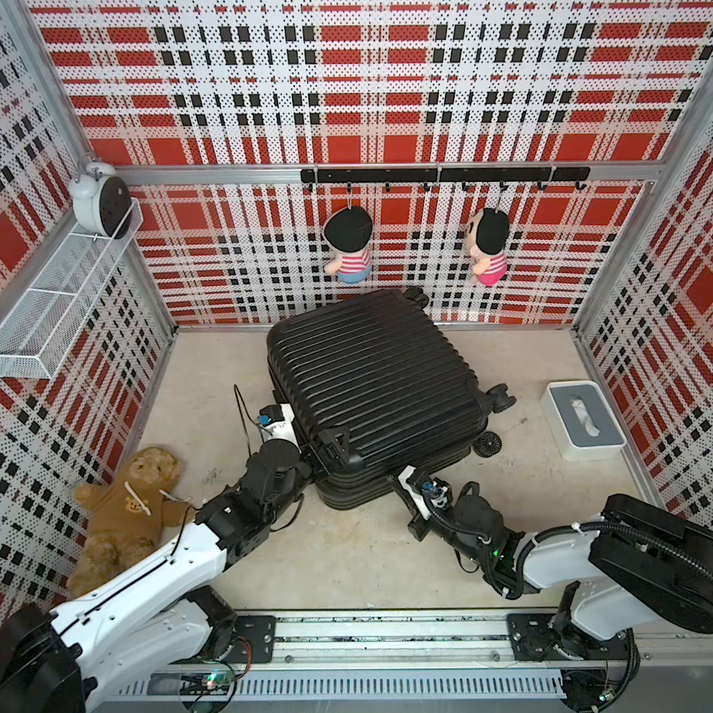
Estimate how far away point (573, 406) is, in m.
1.015
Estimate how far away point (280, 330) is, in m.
0.926
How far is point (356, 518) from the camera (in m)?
0.888
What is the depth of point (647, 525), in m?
0.507
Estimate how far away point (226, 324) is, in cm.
128.5
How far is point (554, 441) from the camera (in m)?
1.003
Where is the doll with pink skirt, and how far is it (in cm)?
(489, 231), 97.6 cm
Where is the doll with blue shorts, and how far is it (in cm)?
(346, 229), 93.9 cm
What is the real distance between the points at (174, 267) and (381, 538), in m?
0.834
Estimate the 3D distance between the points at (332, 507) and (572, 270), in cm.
86.1
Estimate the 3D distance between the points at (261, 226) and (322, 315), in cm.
28.5
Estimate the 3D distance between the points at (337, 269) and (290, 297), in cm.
26.3
